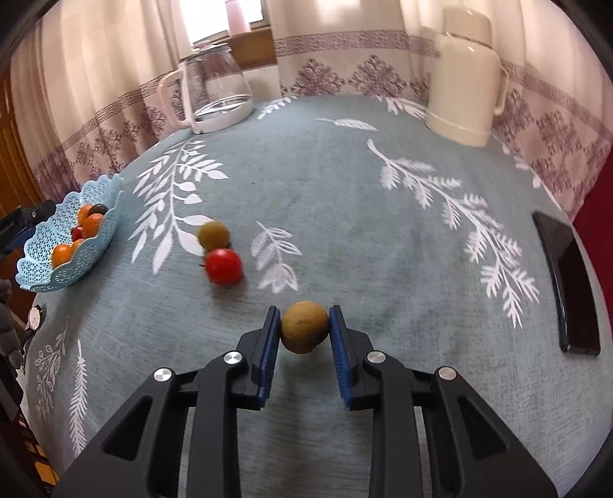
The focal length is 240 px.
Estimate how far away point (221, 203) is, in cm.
23.8
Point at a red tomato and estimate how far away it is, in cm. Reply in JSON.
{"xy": [223, 265], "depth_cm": 15.8}
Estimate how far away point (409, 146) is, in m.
0.274
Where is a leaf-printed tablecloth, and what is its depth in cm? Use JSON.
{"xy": [345, 192], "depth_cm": 22.3}
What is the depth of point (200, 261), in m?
0.188
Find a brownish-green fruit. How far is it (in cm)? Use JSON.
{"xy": [304, 326], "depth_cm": 10.7}
